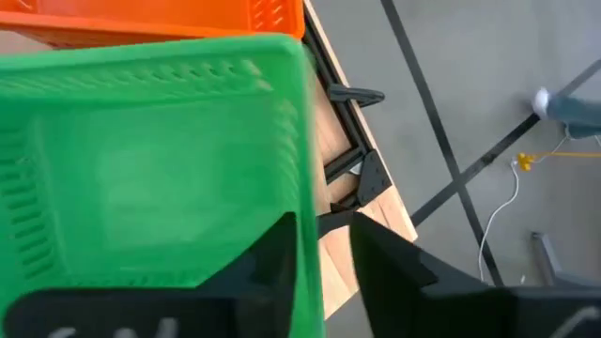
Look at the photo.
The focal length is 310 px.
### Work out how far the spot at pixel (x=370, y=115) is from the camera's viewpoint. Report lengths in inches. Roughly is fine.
Approximately 58 inches.

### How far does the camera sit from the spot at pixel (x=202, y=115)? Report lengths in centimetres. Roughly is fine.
Approximately 16 centimetres.

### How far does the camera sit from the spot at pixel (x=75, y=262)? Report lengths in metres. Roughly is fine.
Approximately 0.18 metres.

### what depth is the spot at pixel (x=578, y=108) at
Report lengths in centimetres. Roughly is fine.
Approximately 216 centimetres.

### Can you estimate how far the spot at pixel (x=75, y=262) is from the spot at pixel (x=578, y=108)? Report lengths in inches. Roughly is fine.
Approximately 116 inches.

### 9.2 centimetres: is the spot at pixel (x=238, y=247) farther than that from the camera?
Yes.

